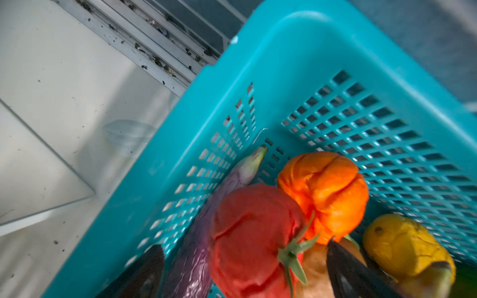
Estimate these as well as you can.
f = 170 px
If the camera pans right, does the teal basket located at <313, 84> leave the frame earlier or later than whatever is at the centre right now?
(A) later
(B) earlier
A
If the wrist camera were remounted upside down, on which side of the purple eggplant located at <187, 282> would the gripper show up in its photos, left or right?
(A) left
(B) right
A
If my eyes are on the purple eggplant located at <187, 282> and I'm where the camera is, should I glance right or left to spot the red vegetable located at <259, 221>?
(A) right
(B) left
A
